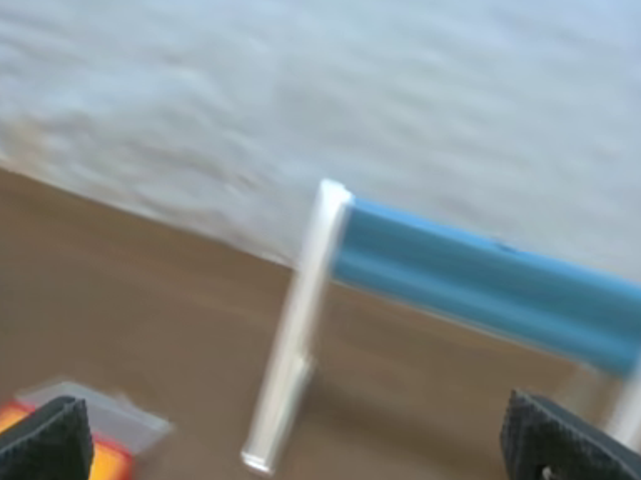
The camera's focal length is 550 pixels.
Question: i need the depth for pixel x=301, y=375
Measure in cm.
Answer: 63.5 centimetres

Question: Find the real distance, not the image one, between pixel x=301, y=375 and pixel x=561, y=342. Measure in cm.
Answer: 29.8 centimetres

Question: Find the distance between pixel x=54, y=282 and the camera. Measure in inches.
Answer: 26.8 inches

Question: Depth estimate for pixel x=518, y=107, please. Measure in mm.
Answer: 654 millimetres

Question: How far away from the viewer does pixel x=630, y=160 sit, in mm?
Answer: 653 millimetres

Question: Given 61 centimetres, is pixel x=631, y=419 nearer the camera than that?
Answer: yes

